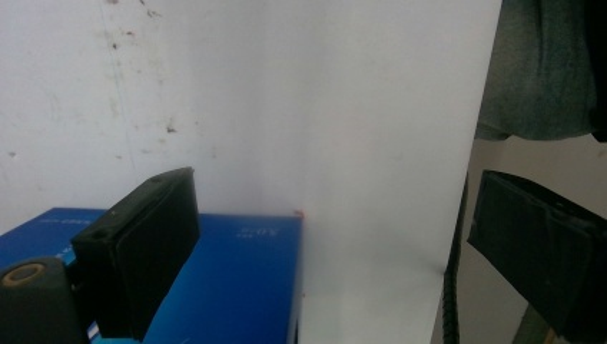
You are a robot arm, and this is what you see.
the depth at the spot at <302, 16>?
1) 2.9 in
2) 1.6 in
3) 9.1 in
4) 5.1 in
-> 3)
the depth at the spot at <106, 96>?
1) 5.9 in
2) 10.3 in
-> 2)
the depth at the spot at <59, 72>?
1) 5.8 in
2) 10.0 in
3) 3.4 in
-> 2)
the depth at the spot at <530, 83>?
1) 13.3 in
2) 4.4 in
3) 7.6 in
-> 1)
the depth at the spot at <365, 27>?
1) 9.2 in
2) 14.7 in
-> 1)
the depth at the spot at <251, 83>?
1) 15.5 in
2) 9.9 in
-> 2)
